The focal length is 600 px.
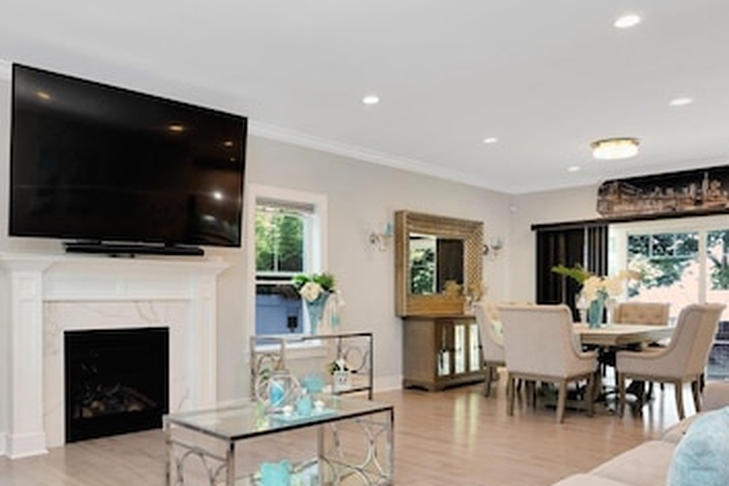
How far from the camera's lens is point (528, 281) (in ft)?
30.2

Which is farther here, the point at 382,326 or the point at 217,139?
the point at 382,326

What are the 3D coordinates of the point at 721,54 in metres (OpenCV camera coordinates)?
(2.22, -1.17, 4.56)

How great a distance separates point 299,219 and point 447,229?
2350 mm

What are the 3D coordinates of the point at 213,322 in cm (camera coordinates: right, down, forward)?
(-131, 68, 495)

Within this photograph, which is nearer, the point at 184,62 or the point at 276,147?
the point at 184,62

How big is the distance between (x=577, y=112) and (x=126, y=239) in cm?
397

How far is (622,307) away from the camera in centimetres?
767

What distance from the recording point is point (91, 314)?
4.17m

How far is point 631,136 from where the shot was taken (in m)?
6.66

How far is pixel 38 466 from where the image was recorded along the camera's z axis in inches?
132

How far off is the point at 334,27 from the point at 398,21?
0.36m

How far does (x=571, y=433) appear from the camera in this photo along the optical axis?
492 cm

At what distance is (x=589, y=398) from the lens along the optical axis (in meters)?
5.70

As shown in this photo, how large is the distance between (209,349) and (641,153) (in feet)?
17.4

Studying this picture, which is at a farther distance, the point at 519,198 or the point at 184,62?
the point at 519,198

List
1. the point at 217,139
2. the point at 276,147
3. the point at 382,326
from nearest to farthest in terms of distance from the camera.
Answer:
the point at 217,139 → the point at 276,147 → the point at 382,326

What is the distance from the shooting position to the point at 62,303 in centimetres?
401

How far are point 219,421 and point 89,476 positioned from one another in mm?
996

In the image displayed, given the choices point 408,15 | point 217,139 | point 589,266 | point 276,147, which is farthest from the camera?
point 589,266

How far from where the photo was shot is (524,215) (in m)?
9.38

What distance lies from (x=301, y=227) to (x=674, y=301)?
498 cm

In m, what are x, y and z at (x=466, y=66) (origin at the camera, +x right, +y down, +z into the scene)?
(0.65, -1.19, 4.51)
